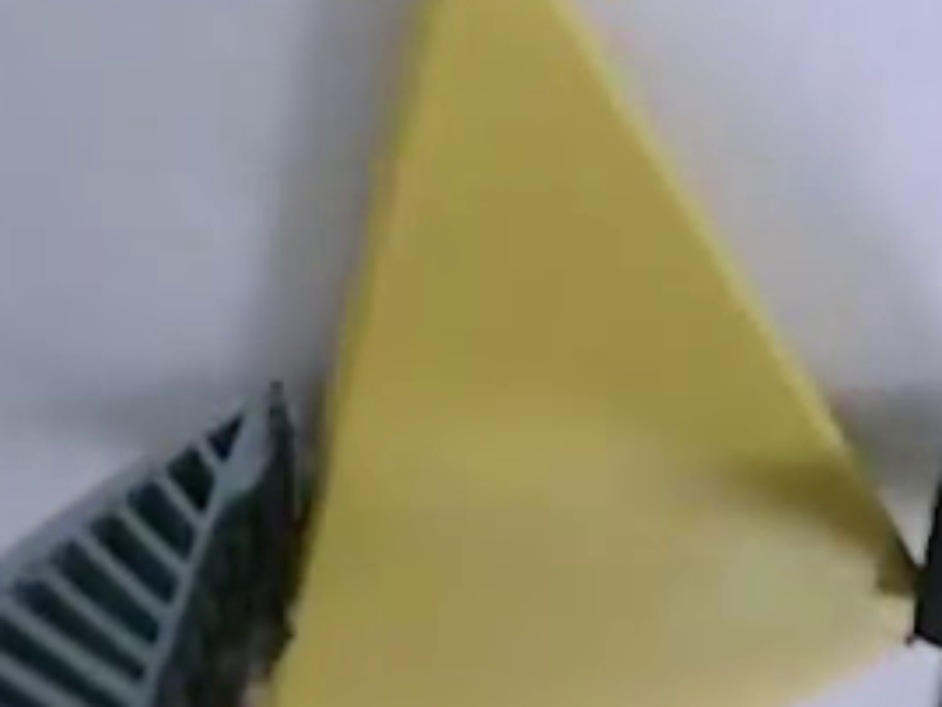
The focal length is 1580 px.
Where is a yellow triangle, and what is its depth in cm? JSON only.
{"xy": [604, 537], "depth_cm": 11.8}
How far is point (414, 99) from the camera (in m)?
0.109
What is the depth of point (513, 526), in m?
0.118
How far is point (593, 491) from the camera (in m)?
0.117
